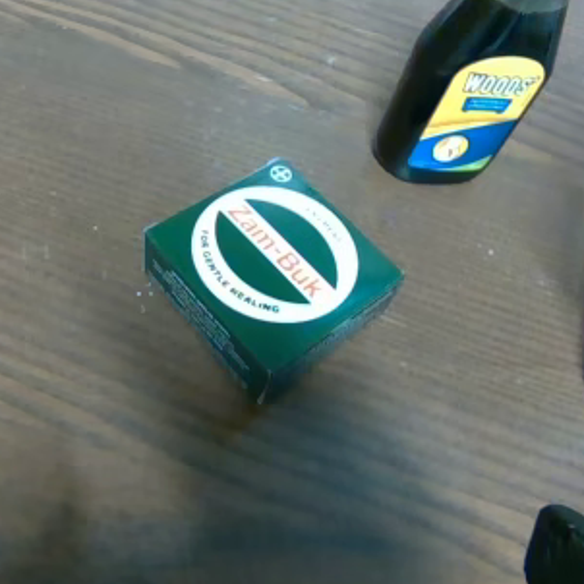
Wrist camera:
**If a grasp were aimed at the exact centre of this view, on which side of the bottle at (x=478, y=68) would the gripper close, right or left?**
left

**If the wrist turned the camera toward the bottle at (x=478, y=68), would it be turning right or left?**
right

